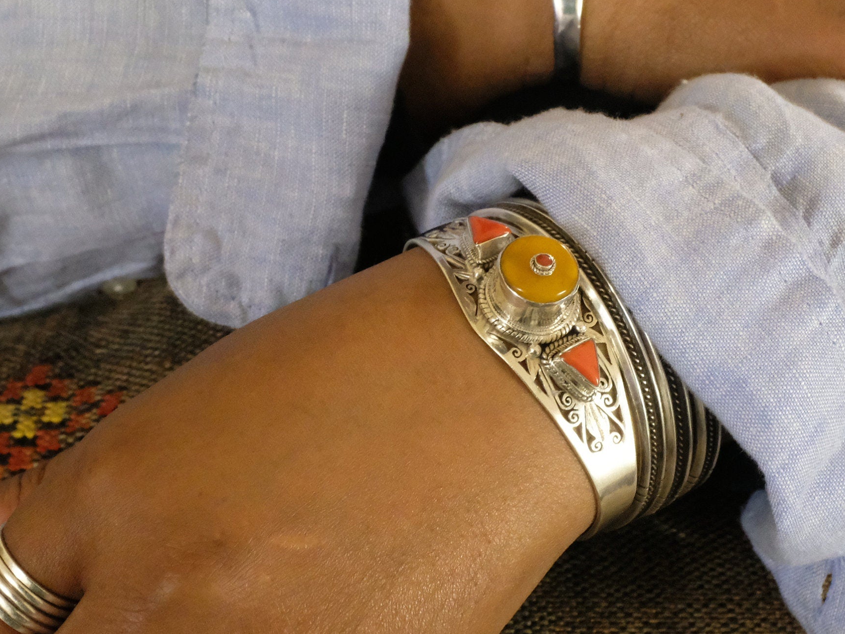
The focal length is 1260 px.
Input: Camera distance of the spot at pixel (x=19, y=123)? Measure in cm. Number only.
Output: 29.8
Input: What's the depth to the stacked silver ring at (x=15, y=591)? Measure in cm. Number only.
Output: 22.9
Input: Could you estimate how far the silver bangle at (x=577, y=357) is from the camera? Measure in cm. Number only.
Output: 24.1
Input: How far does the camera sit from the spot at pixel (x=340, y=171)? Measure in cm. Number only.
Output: 29.5
